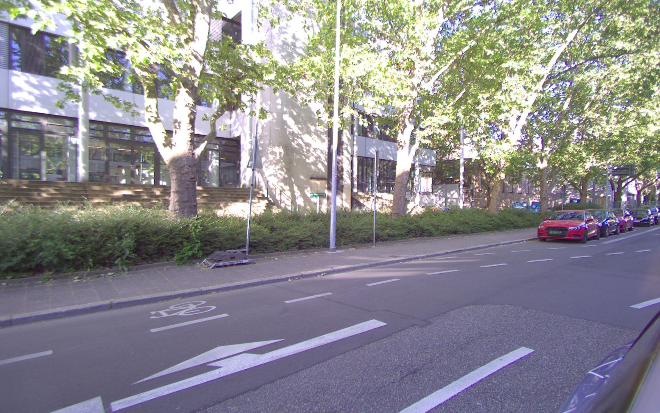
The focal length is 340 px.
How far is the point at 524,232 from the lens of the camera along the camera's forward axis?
18.1 m

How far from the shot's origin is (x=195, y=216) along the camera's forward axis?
8453 millimetres

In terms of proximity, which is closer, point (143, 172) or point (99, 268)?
point (99, 268)

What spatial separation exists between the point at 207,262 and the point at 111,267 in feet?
6.25

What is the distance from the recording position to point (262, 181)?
62.9 ft

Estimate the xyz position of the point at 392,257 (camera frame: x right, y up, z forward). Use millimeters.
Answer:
(1926, -1514, 9828)

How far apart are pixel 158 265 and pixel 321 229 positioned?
4986 mm

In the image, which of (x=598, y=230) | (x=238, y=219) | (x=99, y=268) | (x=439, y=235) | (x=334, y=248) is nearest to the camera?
(x=99, y=268)

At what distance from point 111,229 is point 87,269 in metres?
0.84

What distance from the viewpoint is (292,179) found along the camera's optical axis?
19432 mm

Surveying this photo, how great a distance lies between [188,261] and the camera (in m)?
7.87

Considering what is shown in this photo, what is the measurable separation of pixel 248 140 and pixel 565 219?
623 inches

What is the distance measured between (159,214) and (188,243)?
1.87 metres

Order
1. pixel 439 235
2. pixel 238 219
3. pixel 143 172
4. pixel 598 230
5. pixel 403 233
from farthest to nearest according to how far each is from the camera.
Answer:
pixel 143 172, pixel 598 230, pixel 439 235, pixel 403 233, pixel 238 219

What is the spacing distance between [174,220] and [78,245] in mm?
1914

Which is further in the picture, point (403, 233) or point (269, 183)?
point (269, 183)

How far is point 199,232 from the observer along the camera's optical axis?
8.09 m

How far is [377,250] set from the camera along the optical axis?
35.3ft

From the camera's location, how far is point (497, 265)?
28.3 ft

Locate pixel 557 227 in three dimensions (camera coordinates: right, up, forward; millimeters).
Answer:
(10189, -1051, 14968)

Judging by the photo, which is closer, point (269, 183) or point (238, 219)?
point (238, 219)

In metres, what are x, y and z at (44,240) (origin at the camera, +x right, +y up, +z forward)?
(-5.12, -0.67, 6.23)

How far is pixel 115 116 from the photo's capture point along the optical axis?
59.1 feet
